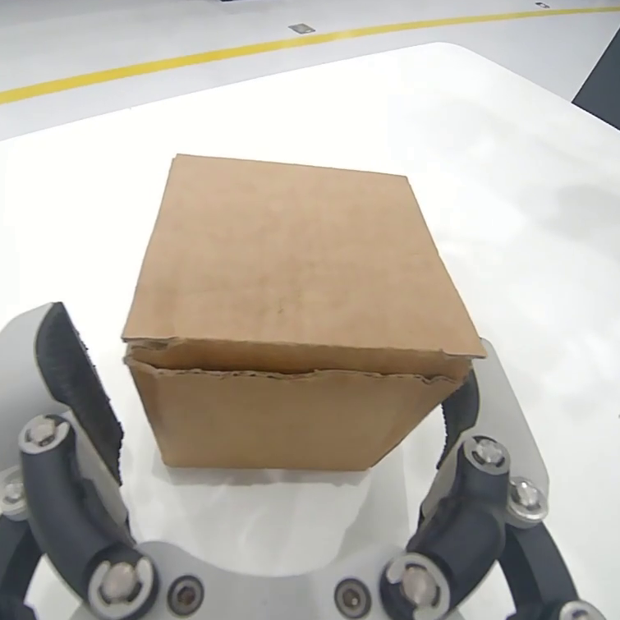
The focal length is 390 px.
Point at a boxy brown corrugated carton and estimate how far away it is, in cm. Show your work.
Pixel: (299, 322)
Edge pixels: (132, 307), (477, 334)
Size in pixels = √((477 - 132)² + (334 - 307)²) = 346 px
True size ≈ 8.1 cm
Depth = focal length × true size / size in pixels = 390 × 8.1 / 346 = 9.1 cm
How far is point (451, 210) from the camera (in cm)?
26.7
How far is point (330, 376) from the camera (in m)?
0.094
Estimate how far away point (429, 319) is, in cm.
9.4
